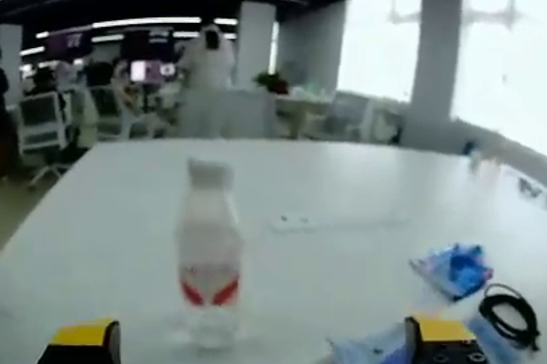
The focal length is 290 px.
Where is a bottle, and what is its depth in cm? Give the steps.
Location: (207, 233)
Endpoints: (178, 253), (240, 253)
Apparent span = 240 − 178 = 62 px
Physical span ≈ 4.5 cm
Depth = focal length × physical span / apparent span = 290 × 4.5 / 62 = 21.0 cm
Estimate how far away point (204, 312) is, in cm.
21.7
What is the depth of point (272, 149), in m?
0.898
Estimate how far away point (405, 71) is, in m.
2.816
